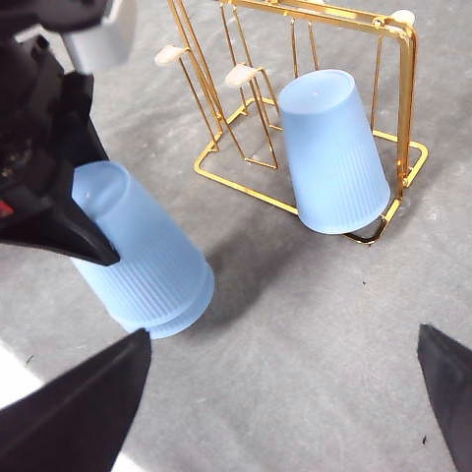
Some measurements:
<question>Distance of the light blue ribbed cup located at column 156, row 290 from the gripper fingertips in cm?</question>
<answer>20.2 centimetres</answer>
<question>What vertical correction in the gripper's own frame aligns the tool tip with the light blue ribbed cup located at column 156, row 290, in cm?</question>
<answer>down 7.4 centimetres</answer>
